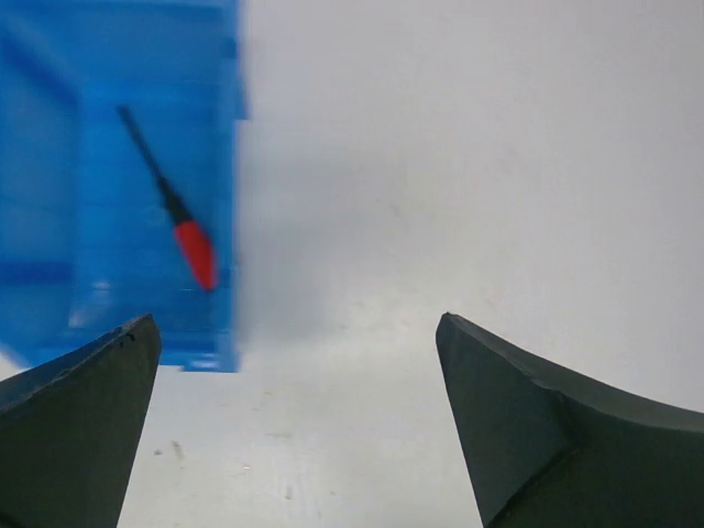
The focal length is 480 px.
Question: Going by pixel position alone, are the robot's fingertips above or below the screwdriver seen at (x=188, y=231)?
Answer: In the picture, the robot's fingertips are below the screwdriver seen at (x=188, y=231).

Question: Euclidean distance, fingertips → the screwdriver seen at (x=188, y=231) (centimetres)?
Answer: The fingertips are 25.2 cm from the screwdriver seen at (x=188, y=231).

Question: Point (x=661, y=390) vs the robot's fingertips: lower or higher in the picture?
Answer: In the picture, point (x=661, y=390) appears lower than the robot's fingertips.

